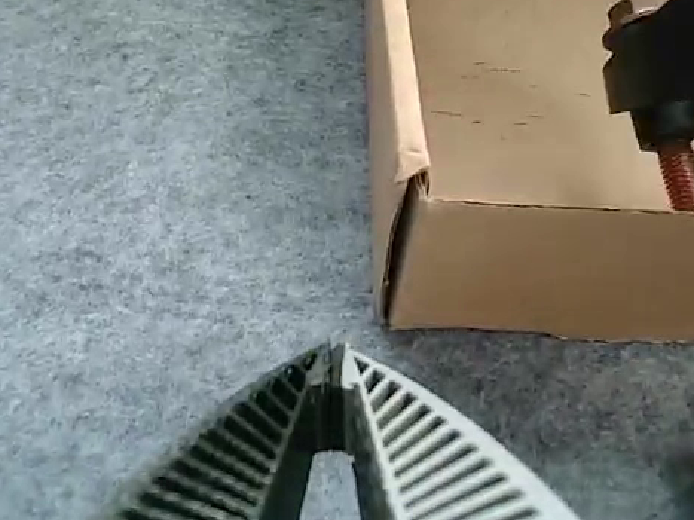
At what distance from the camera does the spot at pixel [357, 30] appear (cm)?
Depth: 24.8cm.
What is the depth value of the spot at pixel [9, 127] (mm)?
It's about 217mm away.
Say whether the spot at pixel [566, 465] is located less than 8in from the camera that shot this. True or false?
True
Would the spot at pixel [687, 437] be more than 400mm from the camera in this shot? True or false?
False
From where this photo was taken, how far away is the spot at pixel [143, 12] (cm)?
24.9cm, roughly.
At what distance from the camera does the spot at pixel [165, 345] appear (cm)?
It's about 17.7cm away.
